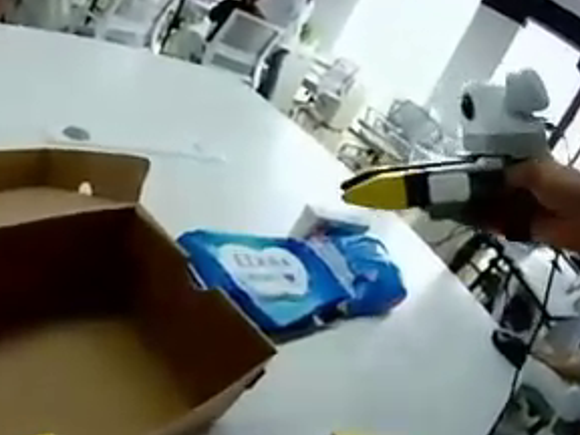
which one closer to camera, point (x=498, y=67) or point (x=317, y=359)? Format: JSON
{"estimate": "point (x=317, y=359)"}

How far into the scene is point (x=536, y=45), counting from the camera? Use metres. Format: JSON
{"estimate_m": 4.10}

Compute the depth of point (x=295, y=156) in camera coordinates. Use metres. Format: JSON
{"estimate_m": 0.92}

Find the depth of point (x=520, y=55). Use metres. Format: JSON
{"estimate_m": 4.22}

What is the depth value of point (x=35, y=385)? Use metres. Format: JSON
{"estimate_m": 0.22}

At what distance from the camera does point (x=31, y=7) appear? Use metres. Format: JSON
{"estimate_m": 2.22}

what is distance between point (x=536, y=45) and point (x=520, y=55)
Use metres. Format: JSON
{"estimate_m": 0.26}

